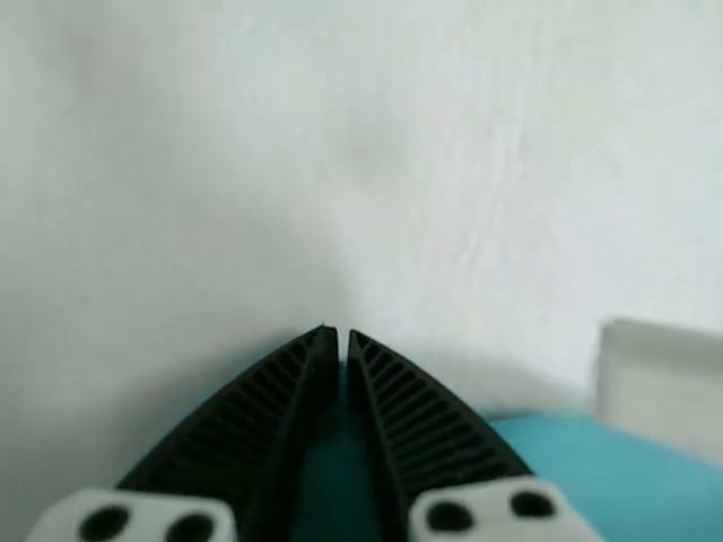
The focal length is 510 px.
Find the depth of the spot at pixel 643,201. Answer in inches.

Maybe 5.1 in.

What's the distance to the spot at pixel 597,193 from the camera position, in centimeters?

About 13.1 cm.

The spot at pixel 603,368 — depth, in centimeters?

Looks like 13.1 cm.

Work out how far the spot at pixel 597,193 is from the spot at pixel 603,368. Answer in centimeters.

Estimated: 4.5 cm.

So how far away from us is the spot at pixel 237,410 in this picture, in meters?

0.099 m from the camera.

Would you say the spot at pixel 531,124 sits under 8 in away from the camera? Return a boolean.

True

